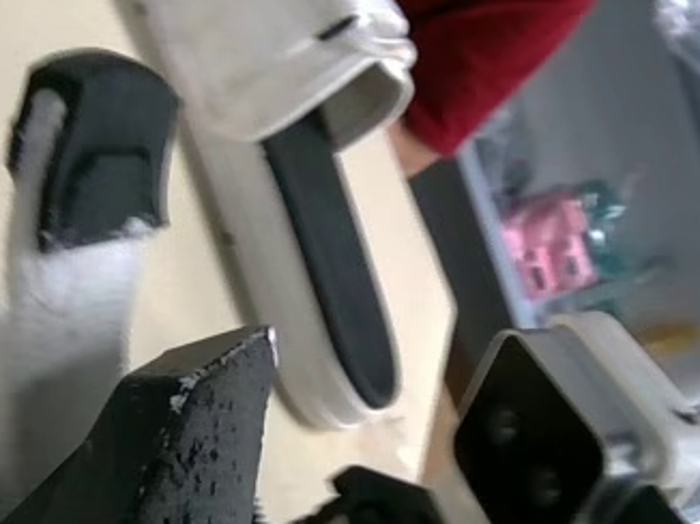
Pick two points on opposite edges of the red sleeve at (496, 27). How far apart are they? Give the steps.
Actual size ≈ 10.2 cm
Edge pixels: (470, 1), (536, 69)
Size in pixels = √((536 − 470)² + (69 − 1)²) = 95 px
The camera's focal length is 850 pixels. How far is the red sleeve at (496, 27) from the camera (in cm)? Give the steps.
Distance = focal length × actual size ÷ size in pixels = 850 × 10.2 ÷ 95 = 91.3 cm
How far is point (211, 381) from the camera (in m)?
0.08
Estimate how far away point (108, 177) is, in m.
0.10
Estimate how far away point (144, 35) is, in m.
0.30
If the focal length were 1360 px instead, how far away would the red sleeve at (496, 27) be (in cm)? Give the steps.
Distance = focal length × actual size ÷ size in pixels = 1360 × 10.2 ÷ 95 = 146.0 cm
